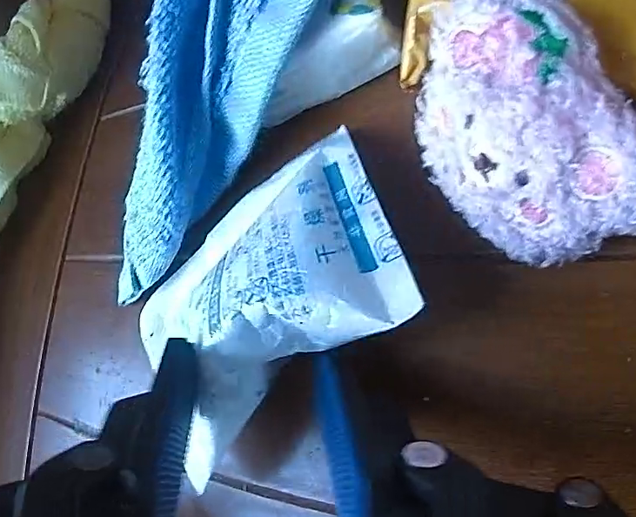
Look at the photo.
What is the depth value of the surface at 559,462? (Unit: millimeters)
102 millimeters
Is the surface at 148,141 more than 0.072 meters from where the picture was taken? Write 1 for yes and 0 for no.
1
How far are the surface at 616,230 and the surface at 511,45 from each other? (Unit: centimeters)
3.9 centimeters
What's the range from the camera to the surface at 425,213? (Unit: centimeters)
13.2 centimeters
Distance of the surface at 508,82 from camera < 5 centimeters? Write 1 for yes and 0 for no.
0
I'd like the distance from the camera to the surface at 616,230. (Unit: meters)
0.089 meters
